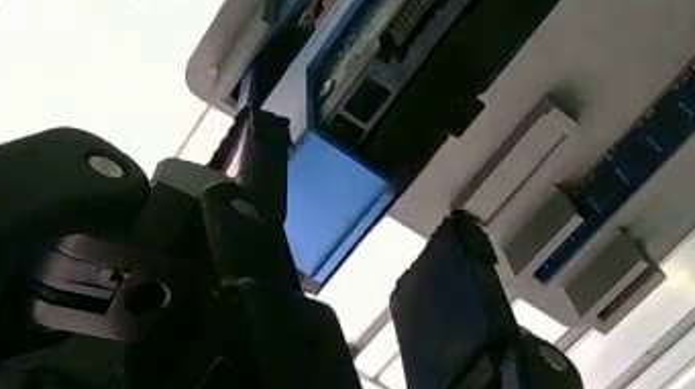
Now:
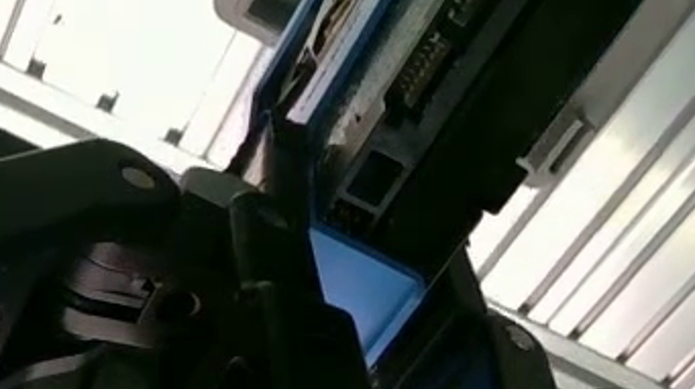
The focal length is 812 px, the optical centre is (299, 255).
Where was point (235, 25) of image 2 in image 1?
[210, 102]
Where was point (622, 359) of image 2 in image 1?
out of view
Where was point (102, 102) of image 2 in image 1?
hidden
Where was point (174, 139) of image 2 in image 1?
hidden
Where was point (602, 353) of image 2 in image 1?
out of view
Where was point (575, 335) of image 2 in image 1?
out of view
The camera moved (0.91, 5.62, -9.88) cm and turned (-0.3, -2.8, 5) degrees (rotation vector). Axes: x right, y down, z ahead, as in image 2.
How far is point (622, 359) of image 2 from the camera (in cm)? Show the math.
Match in image 1: out of view, so can't triangulate
Estimated depth: about 53.1 cm
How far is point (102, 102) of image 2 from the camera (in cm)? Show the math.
Match in image 1: hidden, so can't triangulate
Estimated depth: about 43.9 cm
